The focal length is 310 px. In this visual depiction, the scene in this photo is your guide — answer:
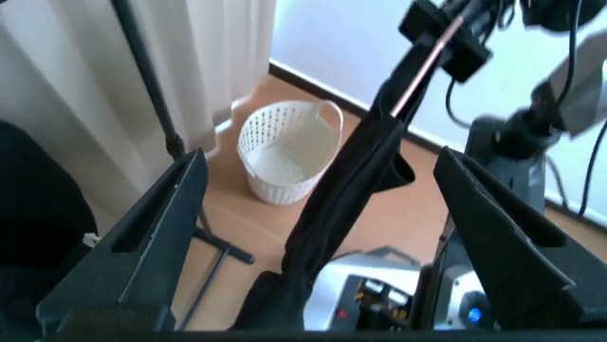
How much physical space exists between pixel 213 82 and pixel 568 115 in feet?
3.355

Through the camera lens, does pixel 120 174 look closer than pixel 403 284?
Yes

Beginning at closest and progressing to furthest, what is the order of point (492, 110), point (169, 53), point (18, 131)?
point (18, 131)
point (169, 53)
point (492, 110)

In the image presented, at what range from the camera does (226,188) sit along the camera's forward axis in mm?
1429

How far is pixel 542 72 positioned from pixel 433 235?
78.8 cm

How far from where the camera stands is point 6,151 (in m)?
0.438

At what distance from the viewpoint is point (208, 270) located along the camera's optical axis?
49.18 inches

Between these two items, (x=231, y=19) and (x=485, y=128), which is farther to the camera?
(x=231, y=19)

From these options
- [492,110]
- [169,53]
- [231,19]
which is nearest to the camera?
[169,53]

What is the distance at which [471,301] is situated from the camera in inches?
19.44

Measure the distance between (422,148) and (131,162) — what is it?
1400 mm

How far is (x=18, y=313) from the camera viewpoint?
30.2cm

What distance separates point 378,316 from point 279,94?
3.869 ft

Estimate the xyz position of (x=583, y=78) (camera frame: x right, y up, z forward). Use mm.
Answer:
(394, 129, 420)

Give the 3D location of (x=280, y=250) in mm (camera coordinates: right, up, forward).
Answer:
(-90, -344, 1330)

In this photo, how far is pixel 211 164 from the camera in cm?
145.6

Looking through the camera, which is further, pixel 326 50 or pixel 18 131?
pixel 326 50

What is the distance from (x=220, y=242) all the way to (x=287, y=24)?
107.2cm

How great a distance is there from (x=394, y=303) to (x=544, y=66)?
104.1 cm

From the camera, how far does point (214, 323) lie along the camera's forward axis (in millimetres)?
1160

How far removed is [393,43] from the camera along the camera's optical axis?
4.420ft

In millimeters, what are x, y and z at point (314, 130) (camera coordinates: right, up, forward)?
(62, 188, 1417)

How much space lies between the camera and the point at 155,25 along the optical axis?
29.23 inches
